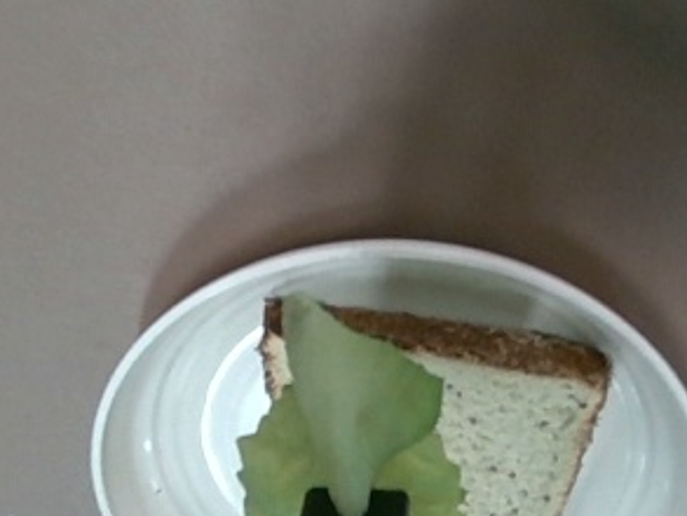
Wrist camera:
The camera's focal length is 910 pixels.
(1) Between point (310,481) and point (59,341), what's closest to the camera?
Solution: Point (310,481).
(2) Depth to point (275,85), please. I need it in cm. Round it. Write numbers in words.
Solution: Twenty-five centimetres.
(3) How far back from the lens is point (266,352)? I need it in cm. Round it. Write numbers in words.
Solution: Twenty-eight centimetres.
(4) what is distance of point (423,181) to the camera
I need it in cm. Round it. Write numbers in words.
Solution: Twenty-six centimetres.
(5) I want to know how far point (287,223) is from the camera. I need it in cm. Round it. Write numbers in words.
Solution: Twenty-seven centimetres.
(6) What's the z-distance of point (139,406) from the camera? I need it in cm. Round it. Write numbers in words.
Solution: Thirty centimetres.
